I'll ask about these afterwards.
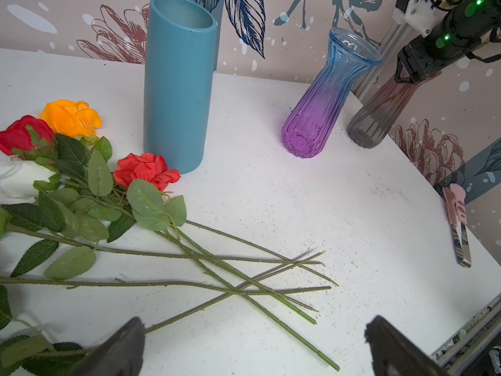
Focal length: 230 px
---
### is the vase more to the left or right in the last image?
Right.

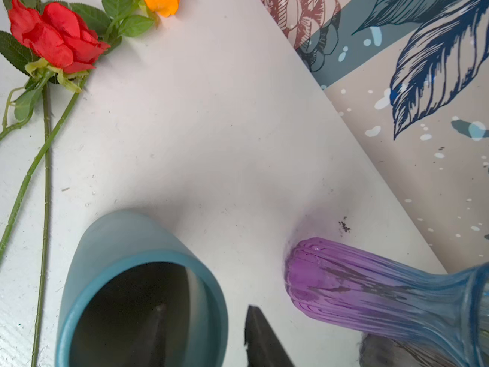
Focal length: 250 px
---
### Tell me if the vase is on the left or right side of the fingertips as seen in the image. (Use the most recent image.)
Right.

